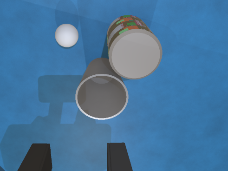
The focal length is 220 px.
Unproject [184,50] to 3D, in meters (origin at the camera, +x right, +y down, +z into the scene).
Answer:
(0.132, -0.065, 0.418)

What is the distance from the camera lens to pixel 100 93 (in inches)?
16.20

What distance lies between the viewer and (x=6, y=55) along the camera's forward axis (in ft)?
1.32

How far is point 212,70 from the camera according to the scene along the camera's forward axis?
17.38 inches

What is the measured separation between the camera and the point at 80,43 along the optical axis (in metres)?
0.40

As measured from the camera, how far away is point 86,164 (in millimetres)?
541

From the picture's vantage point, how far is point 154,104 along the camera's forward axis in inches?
18.56

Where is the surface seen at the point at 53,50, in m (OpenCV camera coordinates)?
(-0.112, -0.065, 0.403)

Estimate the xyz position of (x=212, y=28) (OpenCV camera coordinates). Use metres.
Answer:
(0.178, -0.103, 0.401)

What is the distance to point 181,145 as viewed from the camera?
52.8 cm

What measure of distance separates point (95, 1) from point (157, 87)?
0.21m

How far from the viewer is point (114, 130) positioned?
498 mm

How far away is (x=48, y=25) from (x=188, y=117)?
1.130 feet

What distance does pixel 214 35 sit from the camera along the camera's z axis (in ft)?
1.34
